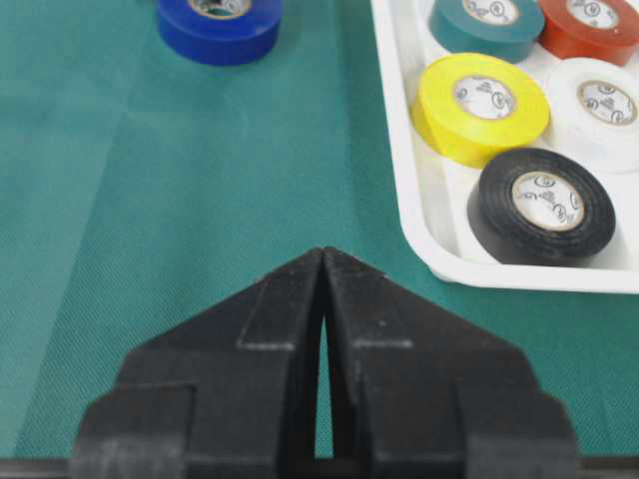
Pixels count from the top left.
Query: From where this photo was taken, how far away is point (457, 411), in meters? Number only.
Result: 0.070
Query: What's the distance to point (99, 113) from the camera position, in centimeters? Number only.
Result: 34.1
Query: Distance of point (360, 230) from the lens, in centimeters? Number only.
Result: 32.2
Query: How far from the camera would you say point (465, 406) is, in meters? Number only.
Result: 0.069
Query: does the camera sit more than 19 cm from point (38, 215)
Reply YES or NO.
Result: YES
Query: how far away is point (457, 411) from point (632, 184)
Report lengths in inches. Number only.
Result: 13.7
